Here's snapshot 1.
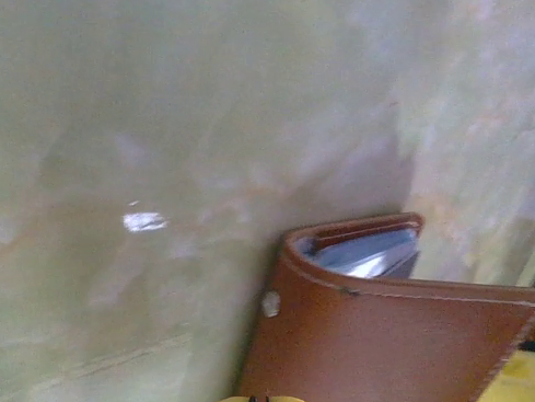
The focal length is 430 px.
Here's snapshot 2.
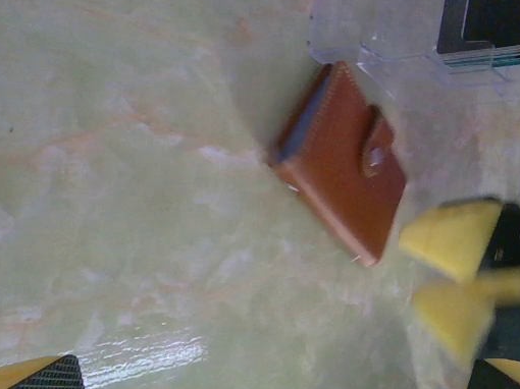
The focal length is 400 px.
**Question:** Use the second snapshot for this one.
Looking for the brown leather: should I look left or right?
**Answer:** right

